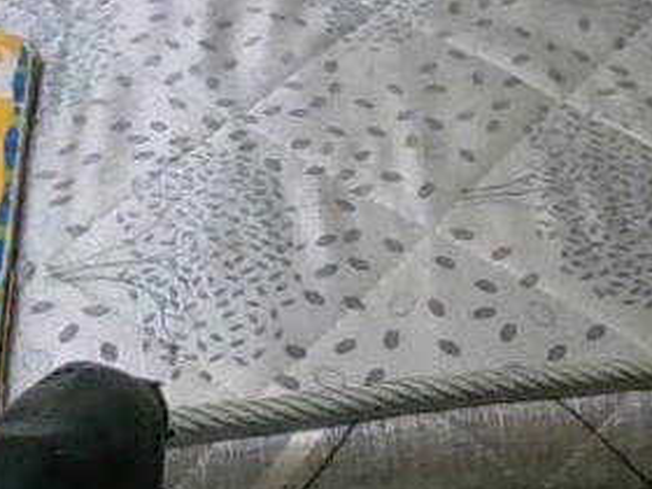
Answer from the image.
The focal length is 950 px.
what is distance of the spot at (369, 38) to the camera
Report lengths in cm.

42.4 cm

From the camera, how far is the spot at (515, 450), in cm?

29.9 cm

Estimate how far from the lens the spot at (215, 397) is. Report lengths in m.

0.298 m

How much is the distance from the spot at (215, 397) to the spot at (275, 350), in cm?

2.6 cm

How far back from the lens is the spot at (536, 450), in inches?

11.8 in

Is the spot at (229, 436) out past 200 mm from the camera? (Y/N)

Y

